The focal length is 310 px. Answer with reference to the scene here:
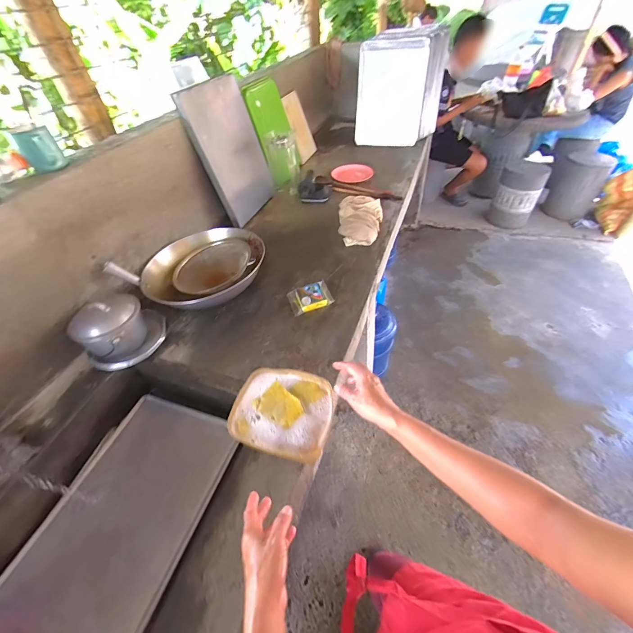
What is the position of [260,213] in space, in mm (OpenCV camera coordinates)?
(-226, -421, 1256)

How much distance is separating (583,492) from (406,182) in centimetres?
137.7

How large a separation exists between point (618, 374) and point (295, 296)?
158.5 centimetres

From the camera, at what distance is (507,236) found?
2.093 metres

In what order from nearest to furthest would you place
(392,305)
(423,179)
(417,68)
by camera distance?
(417,68), (392,305), (423,179)

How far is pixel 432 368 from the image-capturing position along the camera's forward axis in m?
1.532

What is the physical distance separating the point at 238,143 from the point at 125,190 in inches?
19.16

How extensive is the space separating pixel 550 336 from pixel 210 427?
5.547 ft

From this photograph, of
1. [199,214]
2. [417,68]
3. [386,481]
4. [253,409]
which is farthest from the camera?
[417,68]

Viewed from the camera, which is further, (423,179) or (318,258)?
(423,179)

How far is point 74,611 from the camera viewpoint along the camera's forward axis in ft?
1.831

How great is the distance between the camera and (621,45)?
1.497 m

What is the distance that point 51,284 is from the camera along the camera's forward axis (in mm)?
726

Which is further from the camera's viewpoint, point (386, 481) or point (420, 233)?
point (420, 233)

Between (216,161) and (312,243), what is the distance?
42.0 cm

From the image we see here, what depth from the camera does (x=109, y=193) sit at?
79.8 centimetres

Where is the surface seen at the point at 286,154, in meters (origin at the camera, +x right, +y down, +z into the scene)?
(-0.114, -0.611, 1.162)

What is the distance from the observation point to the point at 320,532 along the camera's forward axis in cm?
110.4

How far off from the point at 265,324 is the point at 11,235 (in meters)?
0.570

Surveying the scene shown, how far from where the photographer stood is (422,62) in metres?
1.370

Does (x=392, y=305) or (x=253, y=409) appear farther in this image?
(x=392, y=305)

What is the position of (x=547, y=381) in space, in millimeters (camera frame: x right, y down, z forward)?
(1054, 295, 1409)

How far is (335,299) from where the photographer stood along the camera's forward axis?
0.914 meters
